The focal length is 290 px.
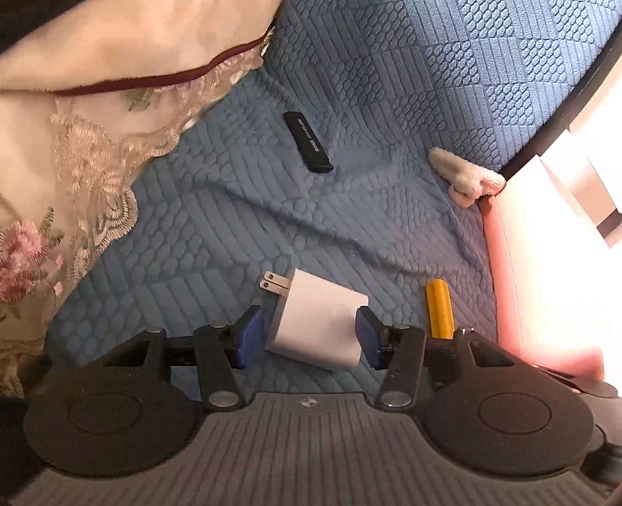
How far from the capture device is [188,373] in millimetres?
143

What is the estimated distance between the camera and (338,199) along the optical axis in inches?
10.30

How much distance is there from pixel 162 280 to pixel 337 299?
11.1cm

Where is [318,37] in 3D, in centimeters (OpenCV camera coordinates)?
(1.0, -24.7, 27.9)

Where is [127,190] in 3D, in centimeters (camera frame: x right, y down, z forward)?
(-13.0, -4.0, 17.5)

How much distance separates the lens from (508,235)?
0.301 m

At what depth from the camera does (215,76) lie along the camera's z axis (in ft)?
0.781

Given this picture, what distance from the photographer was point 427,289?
24.2 cm

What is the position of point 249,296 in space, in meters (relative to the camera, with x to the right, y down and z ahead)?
(-0.041, 0.032, 0.190)

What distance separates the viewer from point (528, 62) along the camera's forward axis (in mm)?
223

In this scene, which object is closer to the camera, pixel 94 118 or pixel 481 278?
pixel 94 118

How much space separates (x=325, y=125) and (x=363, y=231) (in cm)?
13.7

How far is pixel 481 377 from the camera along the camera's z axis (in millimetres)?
62

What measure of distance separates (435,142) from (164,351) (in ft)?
1.267

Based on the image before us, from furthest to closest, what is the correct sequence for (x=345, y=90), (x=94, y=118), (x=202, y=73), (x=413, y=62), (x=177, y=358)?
(x=345, y=90) → (x=413, y=62) → (x=202, y=73) → (x=94, y=118) → (x=177, y=358)

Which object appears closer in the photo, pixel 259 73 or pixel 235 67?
pixel 235 67

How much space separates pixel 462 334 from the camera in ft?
0.308

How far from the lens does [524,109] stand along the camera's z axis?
0.266 metres

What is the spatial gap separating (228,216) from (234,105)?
0.142 meters

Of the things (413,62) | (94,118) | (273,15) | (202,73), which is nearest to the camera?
(94,118)

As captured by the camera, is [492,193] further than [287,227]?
Yes

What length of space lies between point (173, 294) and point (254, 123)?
18.6cm

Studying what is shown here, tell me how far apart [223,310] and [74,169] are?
0.127m
